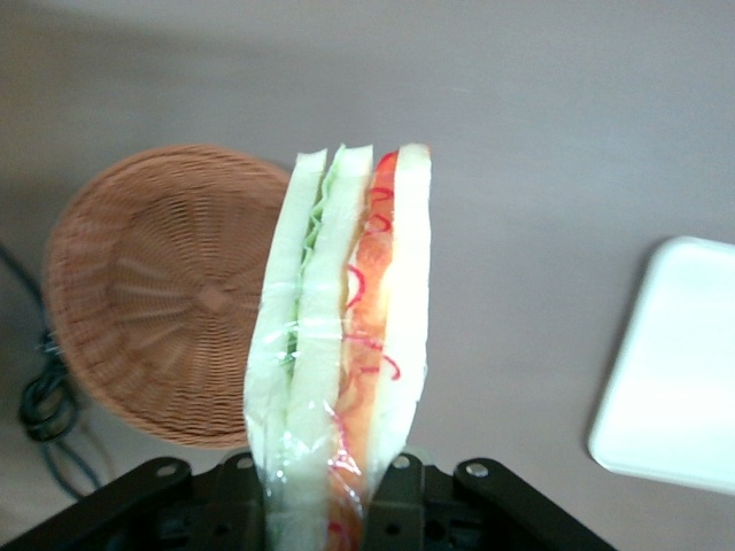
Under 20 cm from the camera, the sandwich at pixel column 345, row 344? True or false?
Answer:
true
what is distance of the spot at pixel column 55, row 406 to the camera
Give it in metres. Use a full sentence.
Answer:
The spot at pixel column 55, row 406 is at a depth of 0.484 m.
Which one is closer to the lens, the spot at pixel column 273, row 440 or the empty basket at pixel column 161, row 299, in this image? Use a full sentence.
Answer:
Of the spot at pixel column 273, row 440 and the empty basket at pixel column 161, row 299, the shallower in depth is the spot at pixel column 273, row 440.
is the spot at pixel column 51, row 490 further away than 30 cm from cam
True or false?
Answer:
true
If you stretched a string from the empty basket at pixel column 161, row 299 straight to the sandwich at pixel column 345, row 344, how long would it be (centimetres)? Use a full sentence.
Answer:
A straight line from the empty basket at pixel column 161, row 299 to the sandwich at pixel column 345, row 344 would be 39.0 cm long.
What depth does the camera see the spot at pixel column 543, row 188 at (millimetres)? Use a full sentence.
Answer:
From the viewpoint of this photo, the spot at pixel column 543, row 188 is 433 mm away.
